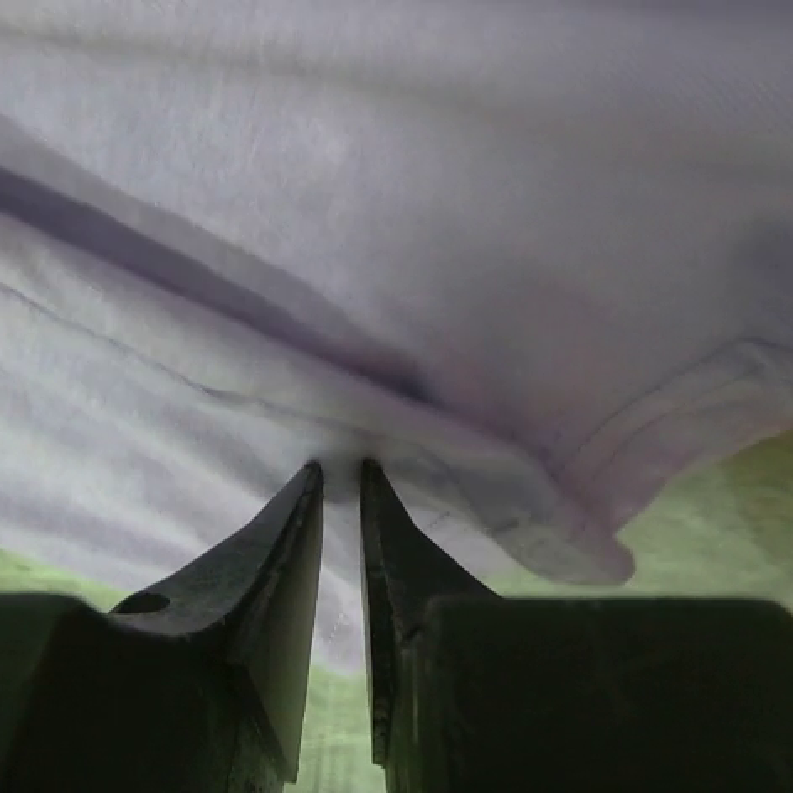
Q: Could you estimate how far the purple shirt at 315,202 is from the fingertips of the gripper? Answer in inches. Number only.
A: 2.7
